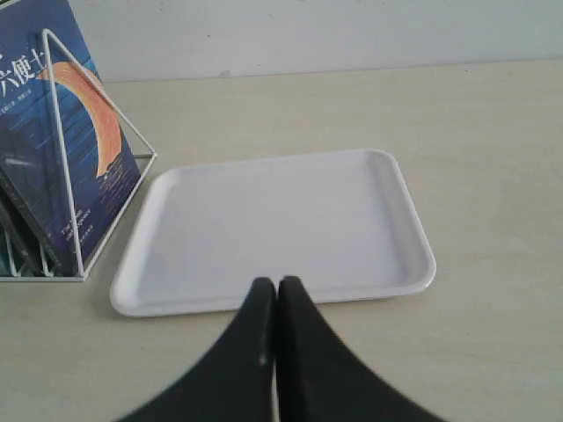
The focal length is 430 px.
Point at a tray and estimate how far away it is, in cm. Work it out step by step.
Pixel: (281, 220)
Edge pixels: (128, 243), (420, 220)
Span in pixels = sqrt((420 - 128)**2 + (243 - 220)**2) = 293 px
True span ~ 26.4 cm
Depth = focal length * true span / span in pixels = 430 * 26.4 / 293 = 38.7 cm
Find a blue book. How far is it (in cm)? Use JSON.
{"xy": [25, 133], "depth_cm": 34.2}
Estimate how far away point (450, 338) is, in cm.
30.1
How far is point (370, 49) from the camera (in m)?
0.639
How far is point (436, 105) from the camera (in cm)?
54.7
